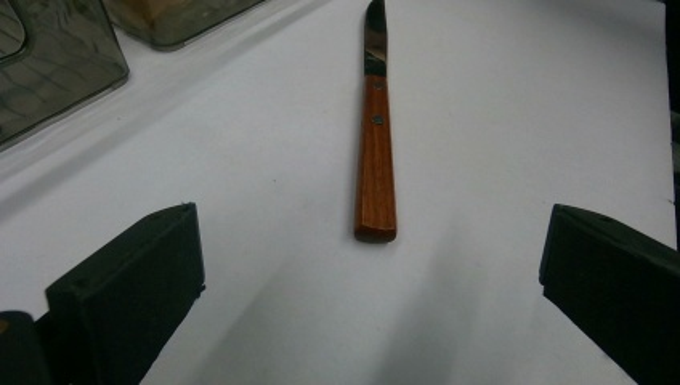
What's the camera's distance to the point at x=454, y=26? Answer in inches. 10.1
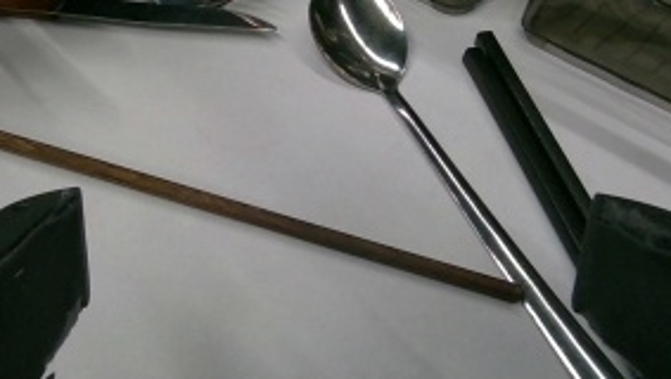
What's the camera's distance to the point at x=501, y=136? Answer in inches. 7.0
